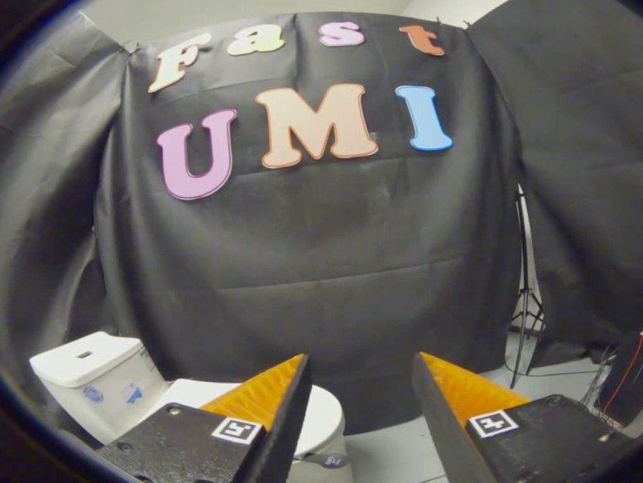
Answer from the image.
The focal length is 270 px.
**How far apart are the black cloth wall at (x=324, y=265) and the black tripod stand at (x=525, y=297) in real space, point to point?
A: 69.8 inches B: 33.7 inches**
B

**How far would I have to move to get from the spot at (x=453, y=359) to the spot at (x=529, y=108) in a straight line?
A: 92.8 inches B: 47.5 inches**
B

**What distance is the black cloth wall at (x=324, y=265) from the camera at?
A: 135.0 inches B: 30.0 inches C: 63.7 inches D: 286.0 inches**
B

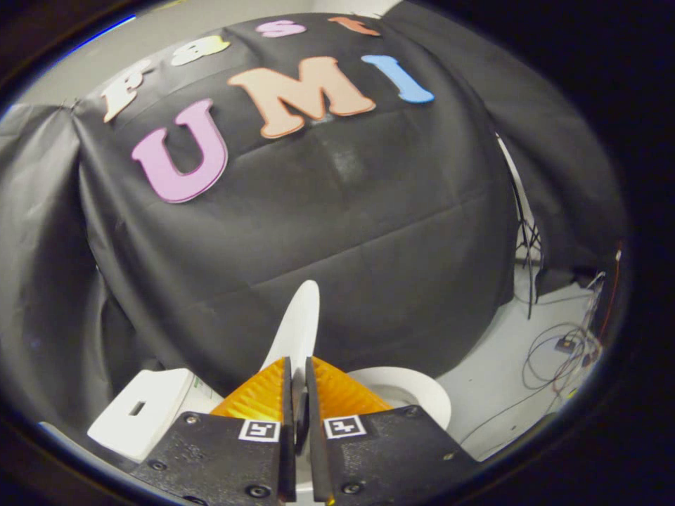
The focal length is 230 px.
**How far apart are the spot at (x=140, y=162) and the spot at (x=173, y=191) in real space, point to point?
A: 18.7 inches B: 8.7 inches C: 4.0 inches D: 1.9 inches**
B

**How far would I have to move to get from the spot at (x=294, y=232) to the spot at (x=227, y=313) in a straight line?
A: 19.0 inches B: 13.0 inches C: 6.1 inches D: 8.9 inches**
B

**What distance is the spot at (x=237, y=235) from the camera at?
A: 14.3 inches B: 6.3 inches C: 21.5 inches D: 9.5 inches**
C

